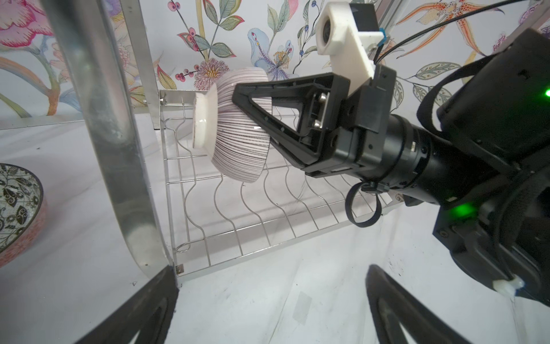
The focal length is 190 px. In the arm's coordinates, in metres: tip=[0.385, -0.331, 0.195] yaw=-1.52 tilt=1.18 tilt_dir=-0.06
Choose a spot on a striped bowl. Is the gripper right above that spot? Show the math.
Striped bowl: at (233, 141)
Spot straight below the gripper: (231, 317)
Gap right in the picture ≈ -0.028 m
Gap up in the picture ≈ 0.100 m
Picture right, in the arm's axes = (cos(yaw), sin(yaw)) = (cos(-1.52), sin(-1.52)) = (0.051, -0.999)
Picture up, in the arm's axes = (-sin(yaw), cos(yaw)) = (0.999, 0.051)
Move = gap right × picture right + gap up × picture up = -0.028 × (0.051, -0.999) + 0.100 × (0.999, 0.051) = (0.098, 0.033) m
Target = tip + move = (0.385, -0.331) + (0.098, 0.033) = (0.483, -0.298) m
Distance to move = √(0.098² + 0.033²) = 0.103 m
Lined up (within 0.02 m)? 0.103 ≥ 0.02, so no
